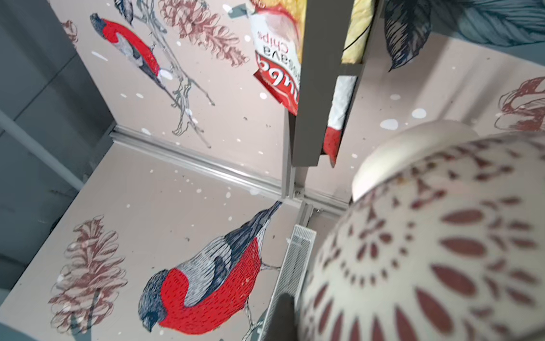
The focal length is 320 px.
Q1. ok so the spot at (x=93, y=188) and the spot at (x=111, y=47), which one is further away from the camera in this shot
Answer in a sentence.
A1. The spot at (x=93, y=188) is farther.

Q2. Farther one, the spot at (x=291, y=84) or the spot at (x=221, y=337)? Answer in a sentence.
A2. That would be the spot at (x=221, y=337).

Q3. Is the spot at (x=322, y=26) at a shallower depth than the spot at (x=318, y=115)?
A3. yes

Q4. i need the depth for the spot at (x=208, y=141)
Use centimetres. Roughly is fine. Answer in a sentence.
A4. It's 87 cm away.

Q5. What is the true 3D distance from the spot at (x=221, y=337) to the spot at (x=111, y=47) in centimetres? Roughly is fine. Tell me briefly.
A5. roughly 63 cm

